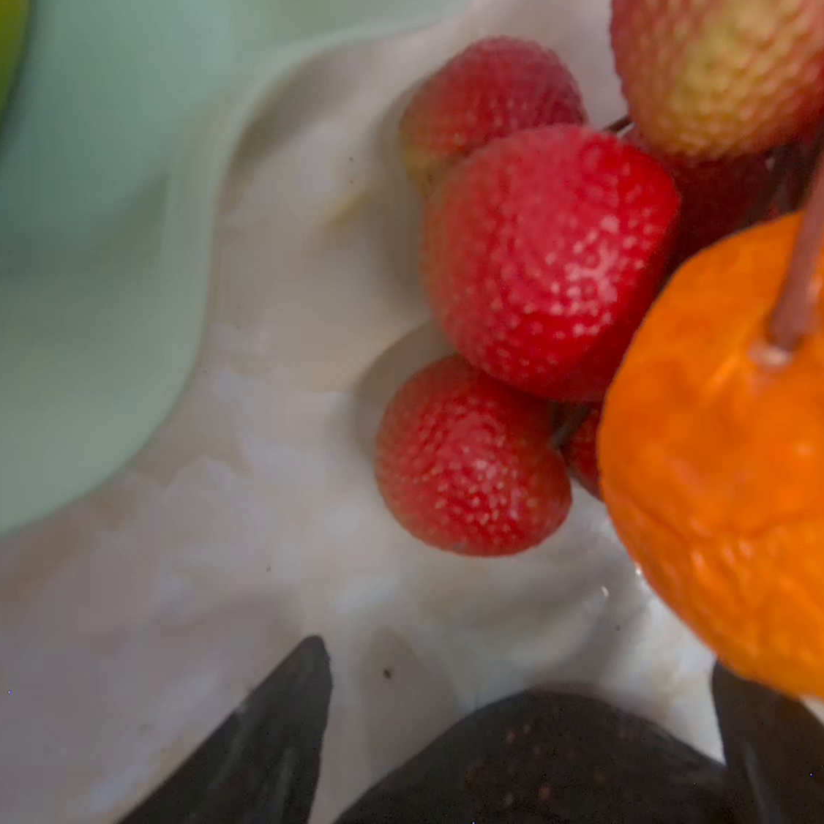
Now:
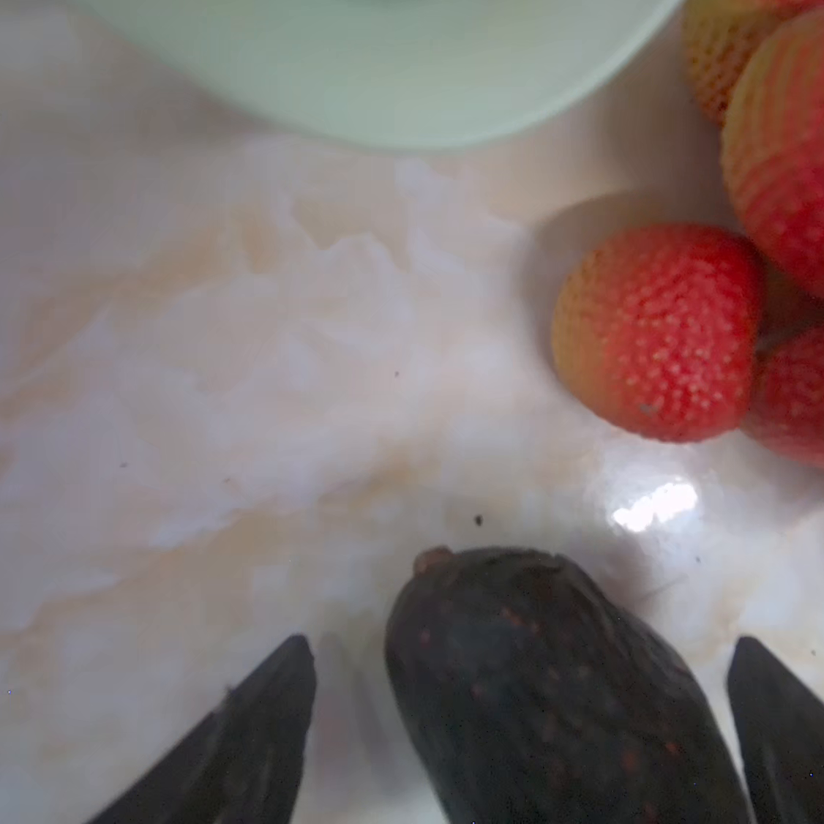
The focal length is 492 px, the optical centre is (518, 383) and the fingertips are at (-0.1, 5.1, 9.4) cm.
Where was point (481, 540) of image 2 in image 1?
[396, 690]
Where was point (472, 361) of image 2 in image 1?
[333, 529]
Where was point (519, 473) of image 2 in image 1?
[411, 612]
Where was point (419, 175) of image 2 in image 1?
[232, 383]
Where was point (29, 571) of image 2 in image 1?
out of view
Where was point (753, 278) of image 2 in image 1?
[504, 400]
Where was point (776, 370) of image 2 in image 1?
[581, 454]
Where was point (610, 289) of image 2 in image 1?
[390, 454]
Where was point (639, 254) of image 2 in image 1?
[405, 412]
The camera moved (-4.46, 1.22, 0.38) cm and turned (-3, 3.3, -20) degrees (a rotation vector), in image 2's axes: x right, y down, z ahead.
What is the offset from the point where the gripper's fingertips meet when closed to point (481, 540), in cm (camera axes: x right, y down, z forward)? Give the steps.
Match in image 1: (396, 690)
Lens distortion: small
Corrected for the turn = (396, 690) rotated by (3, -3.3, 20) degrees = (276, 598)
Parallax in x = 276 - 481 = -205 px
Pixels from centre = 276 - 518 = -242 px
Depth = (focal length * move right - pixels from centre * move ahead) / parallax = (492 * (-4.46) - (-242) * 0.38) / (-205) = (-2194.32 - (-91.96)) / (-205) = -2102.36 / (-205) = 10.3 cm
Right of the camera ~ -0.8 cm
Down from the camera ~ 3.0 cm
Offset = (right, down, depth) - fingertips = (-0.8, 3.0, 10.3) - (-0.1, 5.1, 9.4) = (-0.7, -2.1, 0.9) cm
Would closing now pinch that exact spot? no
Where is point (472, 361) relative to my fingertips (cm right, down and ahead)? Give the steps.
Match in image 1: (333, 529)
Lens distortion: small
Corrected for the turn = (333, 529) rotated by (3, -3.3, 20) degrees = (267, 428)
Parallax in x = 267 - 472 = -205 px
Pixels from centre = 267 - 518 = -251 px
Depth = (focal length * move right - pixels from centre * move ahead) / parallax = (492 * (-4.46) - (-251) * 0.38) / (-205) = (-2194.32 - (-95.38)) / (-205) = -2098.94 / (-205) = 10.2 cm
Right of the camera = (x - centre x) * depth / focal length = (472 - 518) * 10.2 / 492 = -1.0 cm
Down from the camera = (y - centre y) * depth / focal length = (361 - 383) * 10.2 / 492 = -0.5 cm
Offset = (right, down, depth) - fingertips = (-1.0, -0.5, 10.2) - (-0.1, 5.1, 9.4) = (-0.9, -5.6, 0.8) cm
Would closing now pinch that exact spot? no
